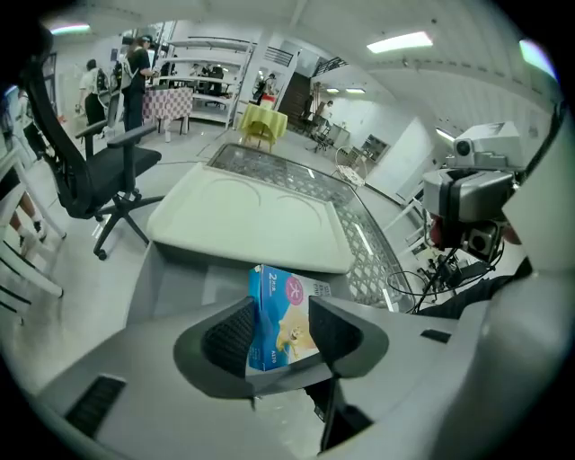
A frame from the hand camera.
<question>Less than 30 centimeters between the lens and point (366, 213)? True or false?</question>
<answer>False.</answer>
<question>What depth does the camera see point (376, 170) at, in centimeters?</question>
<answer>Around 304.5 centimeters.</answer>
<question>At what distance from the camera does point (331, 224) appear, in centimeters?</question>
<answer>Around 21.6 centimeters.</answer>
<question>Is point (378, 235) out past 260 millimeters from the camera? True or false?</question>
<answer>True.</answer>
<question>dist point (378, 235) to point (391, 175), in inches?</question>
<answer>Around 157.2 inches.</answer>
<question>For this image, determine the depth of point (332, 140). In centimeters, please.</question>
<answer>Around 426.5 centimeters.</answer>
